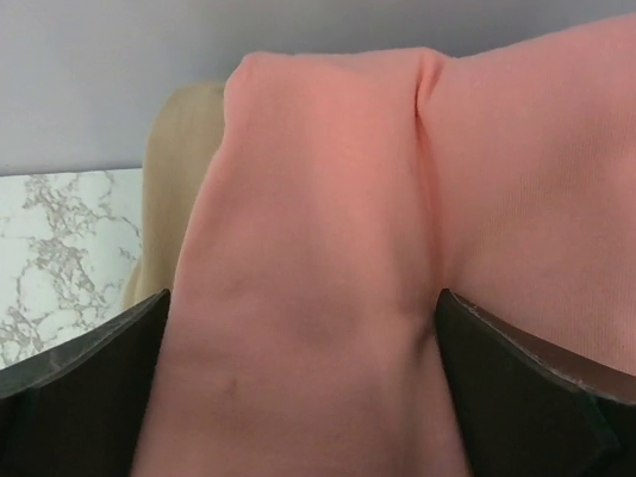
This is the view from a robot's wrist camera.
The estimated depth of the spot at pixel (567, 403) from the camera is 76 mm.
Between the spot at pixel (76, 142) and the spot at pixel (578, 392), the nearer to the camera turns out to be the spot at pixel (578, 392).
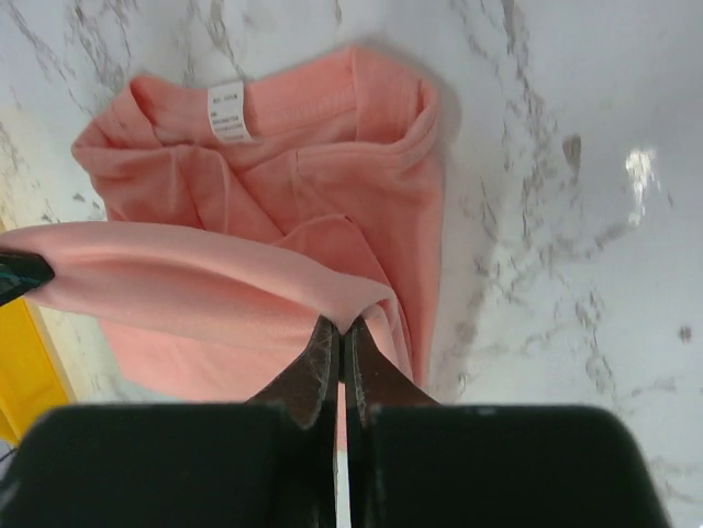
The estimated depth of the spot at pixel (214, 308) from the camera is 177 mm.
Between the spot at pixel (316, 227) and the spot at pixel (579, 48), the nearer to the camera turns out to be the spot at pixel (579, 48).
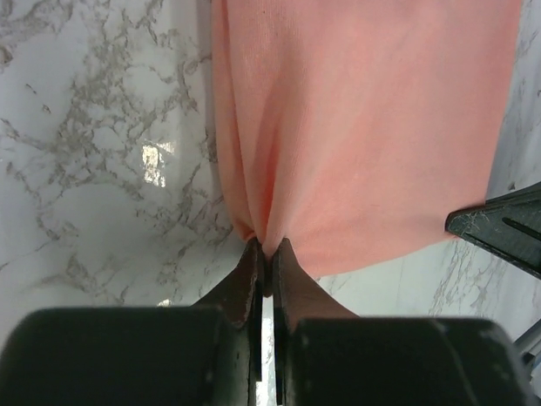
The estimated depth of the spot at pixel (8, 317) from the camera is 104 mm.
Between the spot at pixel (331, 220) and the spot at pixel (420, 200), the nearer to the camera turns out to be the spot at pixel (331, 220).
